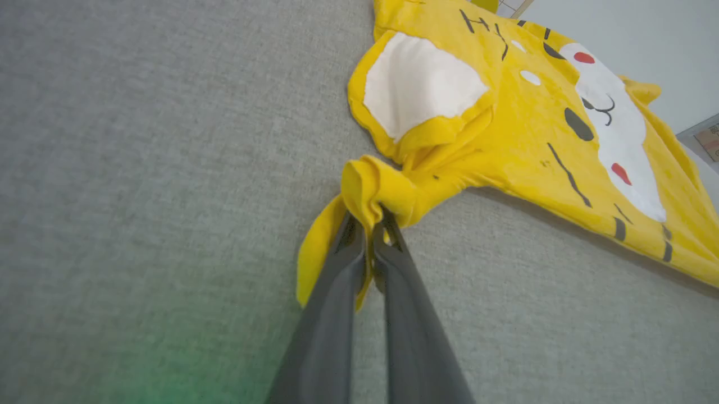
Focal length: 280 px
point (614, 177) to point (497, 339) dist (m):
0.166
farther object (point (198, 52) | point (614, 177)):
point (614, 177)
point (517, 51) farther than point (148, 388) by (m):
0.142
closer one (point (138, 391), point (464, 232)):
point (138, 391)
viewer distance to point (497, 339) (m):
0.109
